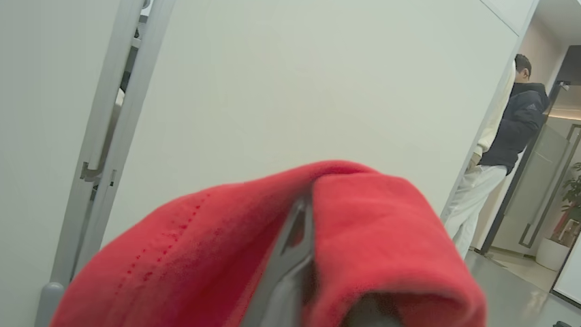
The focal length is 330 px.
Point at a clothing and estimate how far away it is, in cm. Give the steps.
Location: (522, 119)
Edge pixels: (501, 164), (537, 83)
Apparent size = √((537 − 501)² + (164 − 83)²) = 89 px
Real size ≈ 53.8 cm
Distance = focal length × real size / apparent size = 330 × 53.8 / 89 = 199.5 cm
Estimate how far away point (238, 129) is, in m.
0.77
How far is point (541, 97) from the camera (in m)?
1.99
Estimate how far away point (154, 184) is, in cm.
72.5
